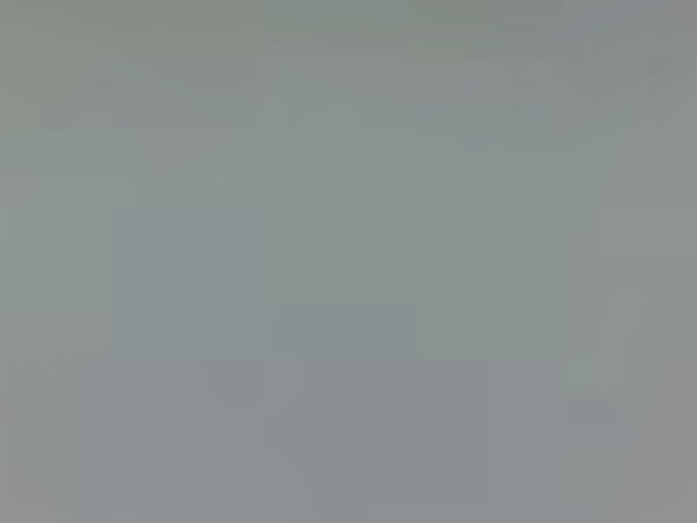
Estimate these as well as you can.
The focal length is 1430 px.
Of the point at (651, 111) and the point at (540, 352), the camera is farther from the point at (651, 111).
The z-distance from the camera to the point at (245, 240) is 0.474 m.
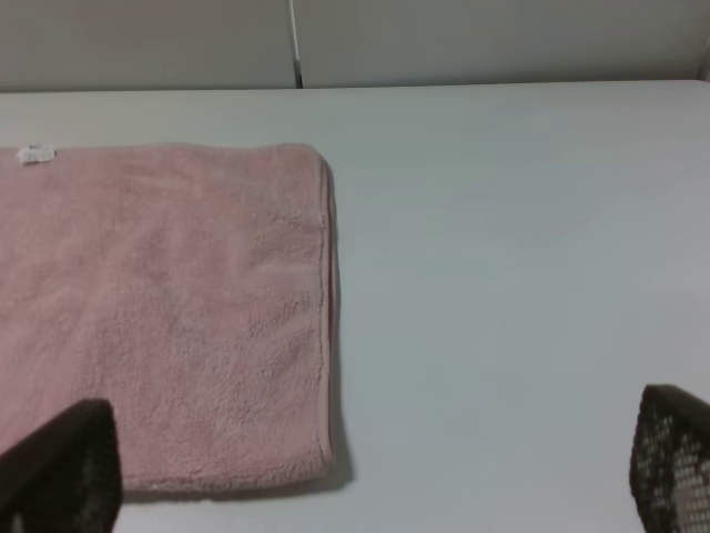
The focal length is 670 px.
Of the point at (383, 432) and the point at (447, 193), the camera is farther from the point at (447, 193).
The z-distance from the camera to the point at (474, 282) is 0.485 m.
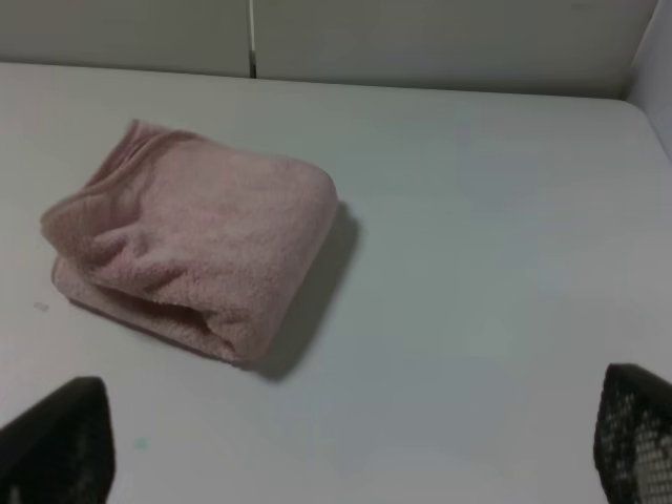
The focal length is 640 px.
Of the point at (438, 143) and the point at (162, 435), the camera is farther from the point at (438, 143).
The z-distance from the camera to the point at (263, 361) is 0.424 m.
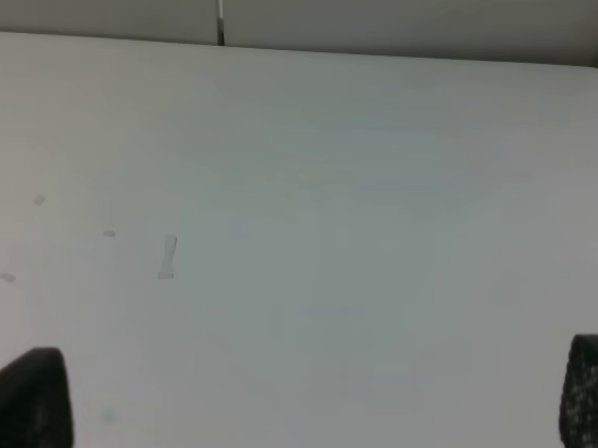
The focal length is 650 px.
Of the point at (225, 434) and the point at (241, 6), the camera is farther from the point at (241, 6).
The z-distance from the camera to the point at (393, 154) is 0.560 m.
